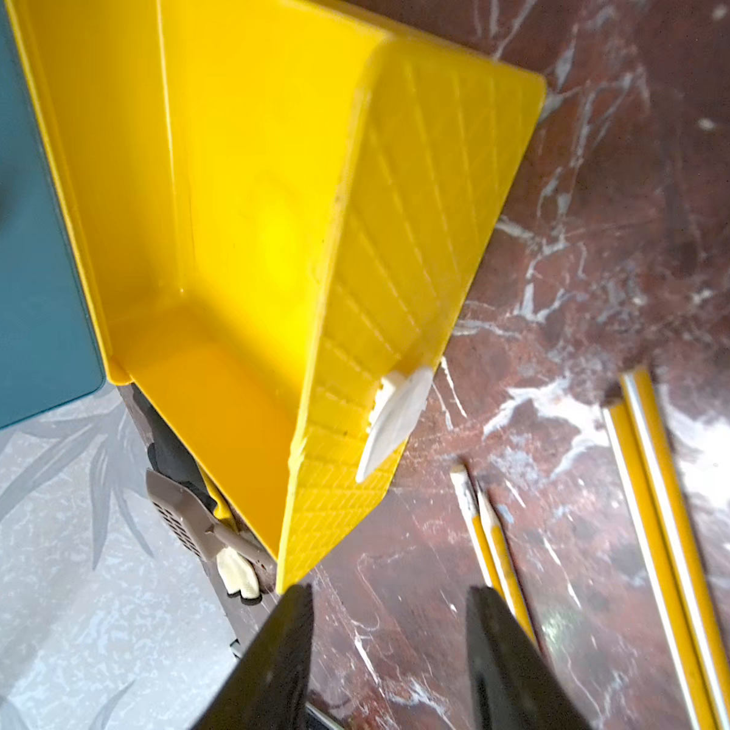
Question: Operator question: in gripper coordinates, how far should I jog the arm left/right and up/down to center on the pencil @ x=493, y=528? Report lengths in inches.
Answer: right: 1.6; down: 1.6

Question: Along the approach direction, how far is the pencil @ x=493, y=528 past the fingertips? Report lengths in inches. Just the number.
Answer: 2.4

